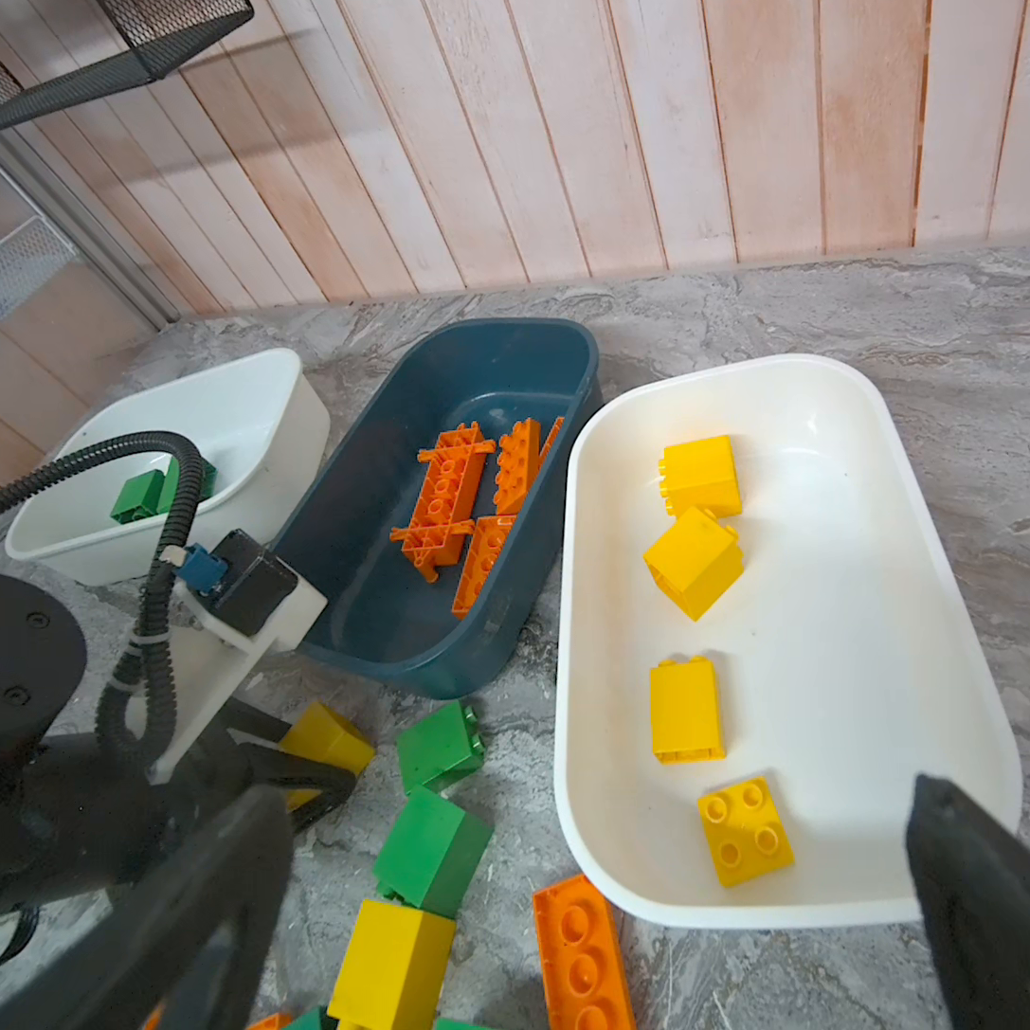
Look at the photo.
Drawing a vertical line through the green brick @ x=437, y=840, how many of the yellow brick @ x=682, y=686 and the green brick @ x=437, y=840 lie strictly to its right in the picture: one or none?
one
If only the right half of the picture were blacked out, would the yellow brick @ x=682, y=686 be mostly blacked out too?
yes
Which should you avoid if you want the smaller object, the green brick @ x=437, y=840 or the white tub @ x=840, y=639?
the white tub
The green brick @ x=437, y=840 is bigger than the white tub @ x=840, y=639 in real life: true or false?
false
